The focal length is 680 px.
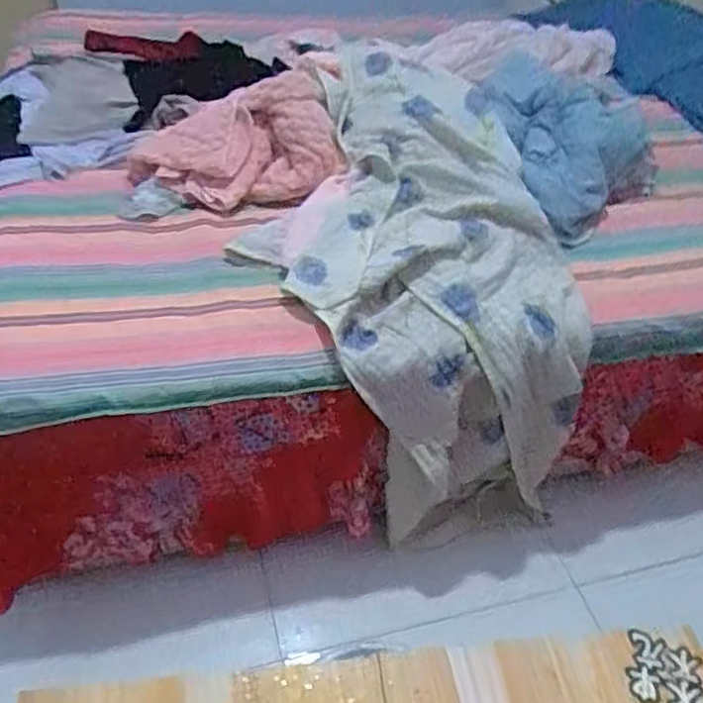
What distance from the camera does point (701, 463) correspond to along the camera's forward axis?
156.5cm

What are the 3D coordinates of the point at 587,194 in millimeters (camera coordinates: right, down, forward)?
(503, -334, 1441)

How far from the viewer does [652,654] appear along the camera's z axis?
71.8 centimetres

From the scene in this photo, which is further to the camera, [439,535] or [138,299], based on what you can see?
[439,535]

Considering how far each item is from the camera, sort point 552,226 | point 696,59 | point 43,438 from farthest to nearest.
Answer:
point 696,59
point 552,226
point 43,438

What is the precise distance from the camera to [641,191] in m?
1.534

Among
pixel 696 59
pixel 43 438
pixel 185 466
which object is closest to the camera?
pixel 43 438

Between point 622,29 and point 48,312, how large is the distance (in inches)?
80.25

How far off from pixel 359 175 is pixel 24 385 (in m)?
0.711

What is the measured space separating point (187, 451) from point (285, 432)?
16.4 cm

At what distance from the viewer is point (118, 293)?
1.115 m

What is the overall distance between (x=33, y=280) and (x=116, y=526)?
0.442 m

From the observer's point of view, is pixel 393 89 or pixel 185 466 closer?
pixel 185 466

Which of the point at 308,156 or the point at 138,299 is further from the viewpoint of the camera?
the point at 308,156

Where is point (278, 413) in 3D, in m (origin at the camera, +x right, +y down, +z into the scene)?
(-0.120, 0.102, 1.115)

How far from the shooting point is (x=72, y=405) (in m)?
1.002

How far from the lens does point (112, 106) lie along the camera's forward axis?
1438 mm

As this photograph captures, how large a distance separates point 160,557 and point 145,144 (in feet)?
2.723

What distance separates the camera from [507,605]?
1331mm

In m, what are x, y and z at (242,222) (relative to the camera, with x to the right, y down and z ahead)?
(-0.208, -0.246, 1.287)

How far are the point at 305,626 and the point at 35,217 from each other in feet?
3.033

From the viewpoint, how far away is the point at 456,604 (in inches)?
52.10

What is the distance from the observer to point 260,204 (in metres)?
1.376
